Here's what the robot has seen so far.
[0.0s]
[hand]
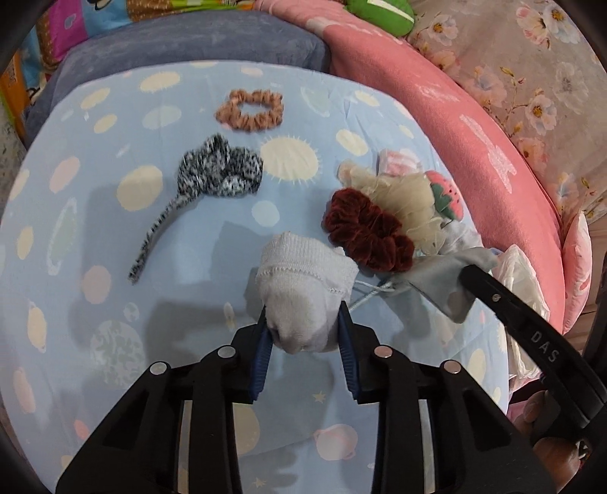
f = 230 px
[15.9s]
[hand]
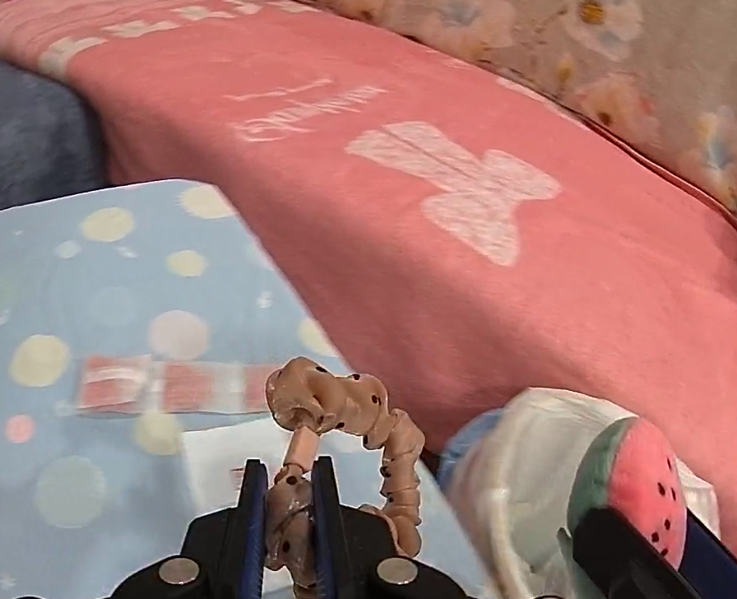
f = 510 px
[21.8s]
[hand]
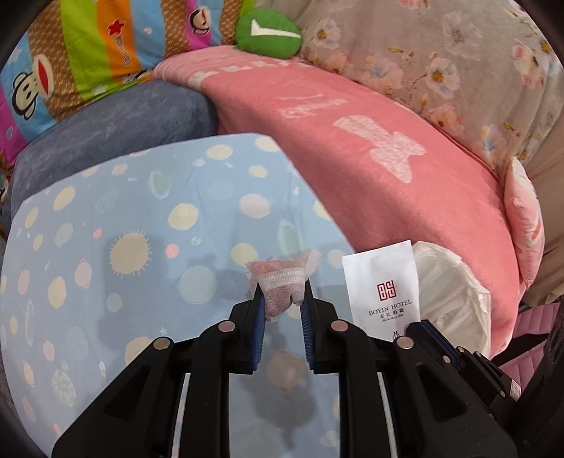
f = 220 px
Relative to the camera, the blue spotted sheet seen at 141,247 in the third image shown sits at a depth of 24.3 cm.
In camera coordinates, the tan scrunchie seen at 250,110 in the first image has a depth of 23.5 cm.
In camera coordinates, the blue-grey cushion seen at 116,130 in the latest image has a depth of 40.8 cm.
